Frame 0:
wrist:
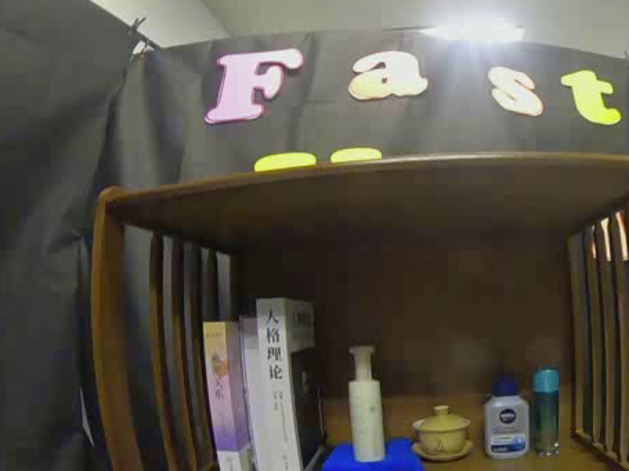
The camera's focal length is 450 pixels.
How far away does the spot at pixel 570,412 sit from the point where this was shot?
The depth of the spot at pixel 570,412 is 561 mm.
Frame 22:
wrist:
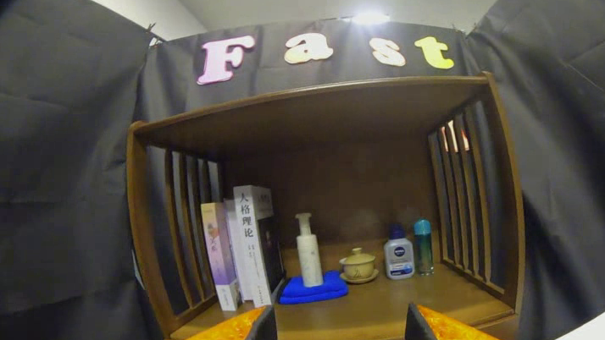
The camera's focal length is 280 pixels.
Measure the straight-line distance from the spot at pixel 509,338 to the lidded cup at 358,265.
distance from the spot at pixel 509,338 to the lidded cup at 358,265 is roughly 351 mm
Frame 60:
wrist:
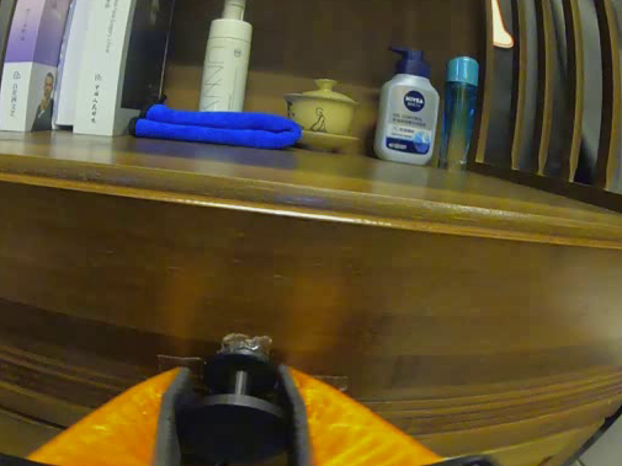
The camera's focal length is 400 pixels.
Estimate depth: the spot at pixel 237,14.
From the viewpoint of this photo, the spot at pixel 237,14 is 341 mm away.
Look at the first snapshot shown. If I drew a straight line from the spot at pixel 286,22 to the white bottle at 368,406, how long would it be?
The vector from the spot at pixel 286,22 to the white bottle at 368,406 has a length of 1898 mm.
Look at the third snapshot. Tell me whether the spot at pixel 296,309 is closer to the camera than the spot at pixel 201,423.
no
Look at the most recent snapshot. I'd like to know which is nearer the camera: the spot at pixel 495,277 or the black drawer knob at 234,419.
Measured from the camera, the closer of the spot at pixel 495,277 and the black drawer knob at 234,419 is the black drawer knob at 234,419.
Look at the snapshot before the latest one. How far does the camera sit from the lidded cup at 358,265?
The lidded cup at 358,265 is at a depth of 539 mm.
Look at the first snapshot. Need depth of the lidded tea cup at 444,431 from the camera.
Along the camera's viewing axis, the lidded tea cup at 444,431 is 523 mm out.
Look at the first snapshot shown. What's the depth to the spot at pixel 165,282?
The depth of the spot at pixel 165,282 is 556 mm.
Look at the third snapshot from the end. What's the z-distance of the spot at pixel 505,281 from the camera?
The spot at pixel 505,281 lies at roughly 645 mm from the camera.
